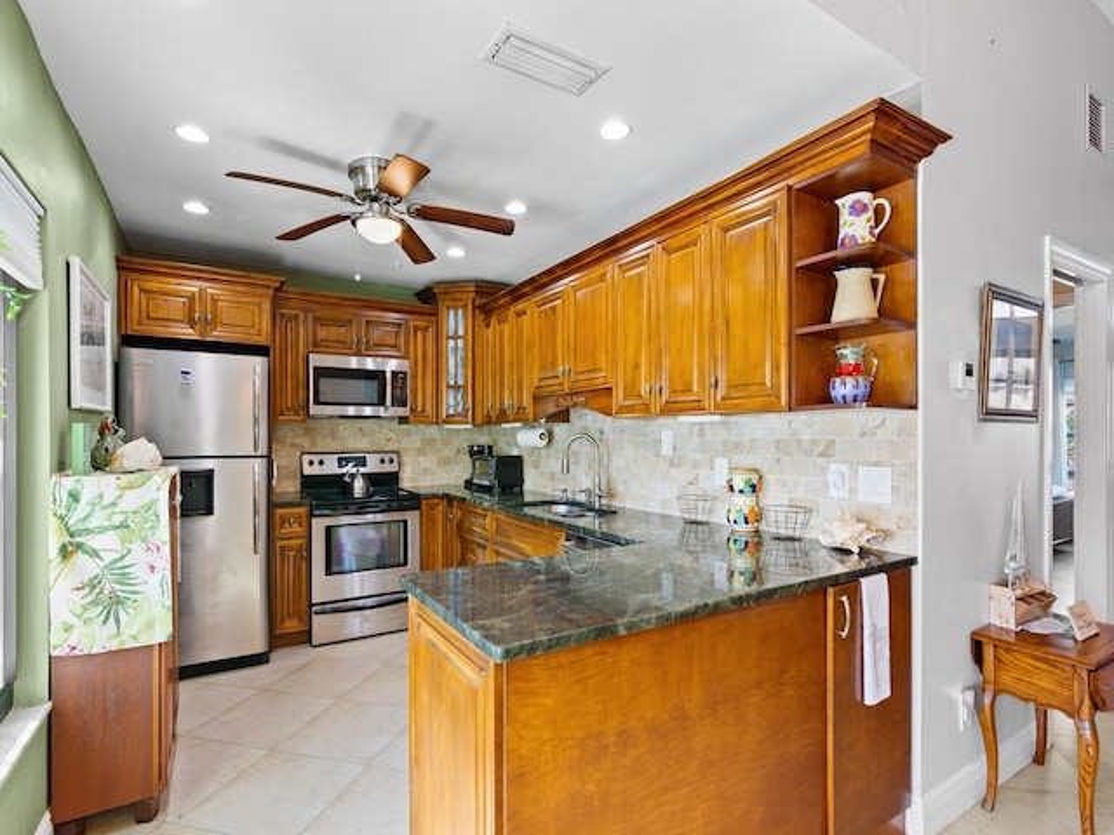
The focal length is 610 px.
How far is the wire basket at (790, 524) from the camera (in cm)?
263.1
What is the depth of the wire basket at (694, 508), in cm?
311.5
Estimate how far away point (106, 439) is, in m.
2.553
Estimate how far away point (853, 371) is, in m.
2.152
